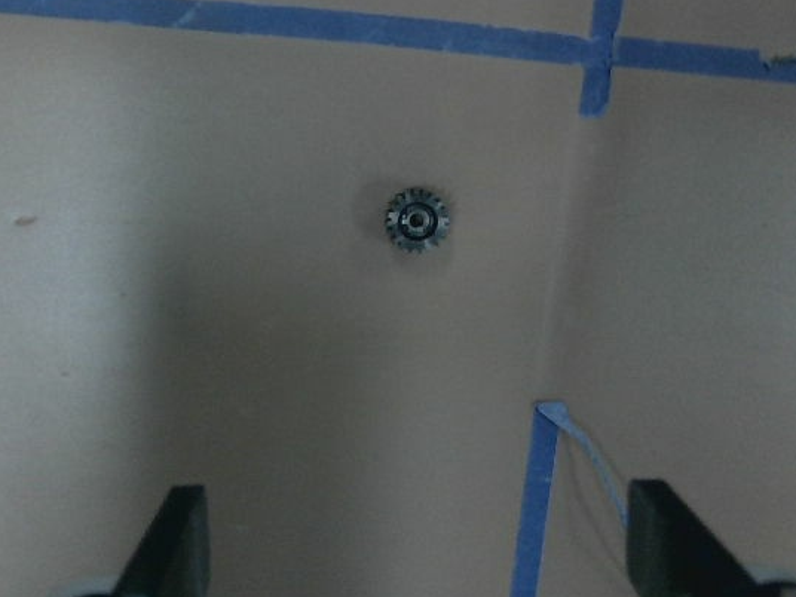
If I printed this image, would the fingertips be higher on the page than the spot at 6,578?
yes

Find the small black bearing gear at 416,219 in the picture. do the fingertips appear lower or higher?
lower

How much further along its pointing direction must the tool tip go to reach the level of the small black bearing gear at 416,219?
82 mm

